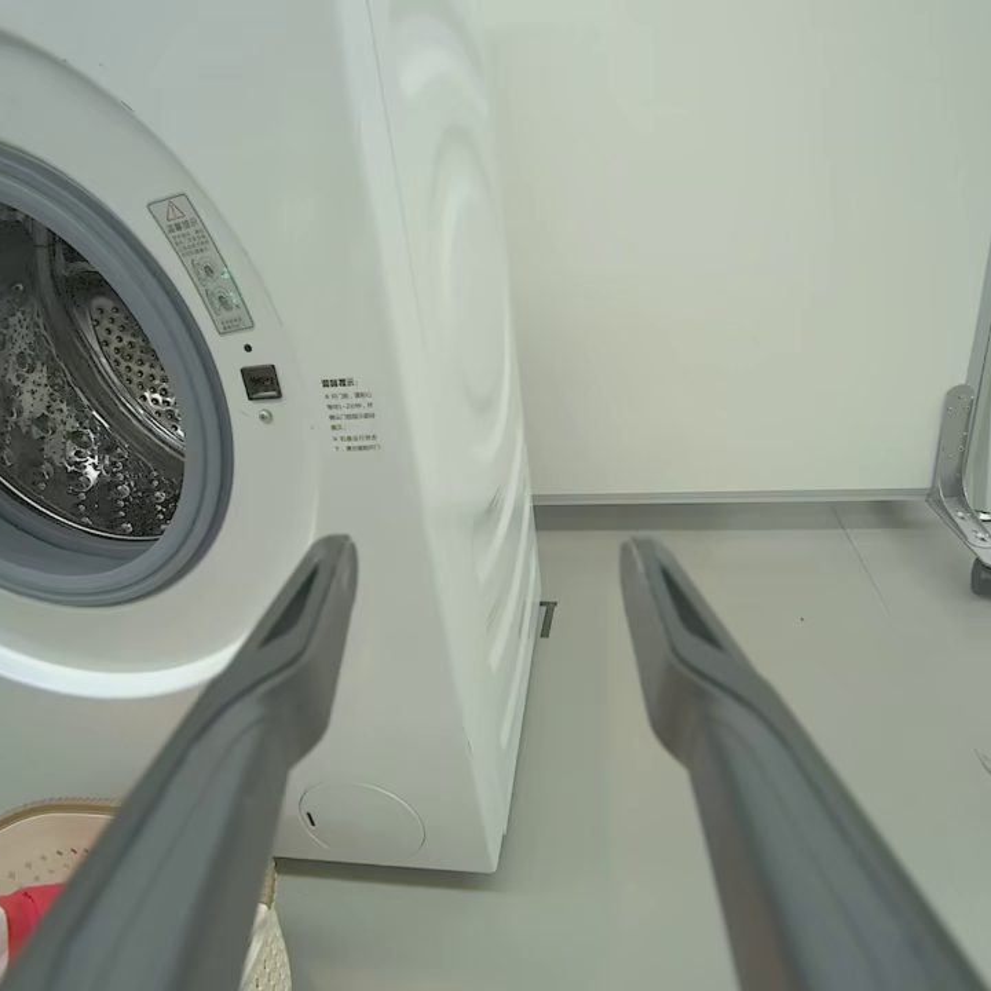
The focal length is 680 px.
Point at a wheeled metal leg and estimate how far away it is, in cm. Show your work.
Pixel: (949, 497)
Edge pixels: (942, 415), (989, 597)
Apparent size = sqrt((989 - 942)^2 + (597 - 415)^2) = 188 px
True size: about 24.4 cm
Depth = focal length * true size / apparent size = 680 * 24.4 / 188 = 88.3 cm
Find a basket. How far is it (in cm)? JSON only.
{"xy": [25, 851], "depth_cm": 52.0}
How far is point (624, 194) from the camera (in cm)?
81.7
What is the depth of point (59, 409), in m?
0.669
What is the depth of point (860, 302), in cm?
82.9
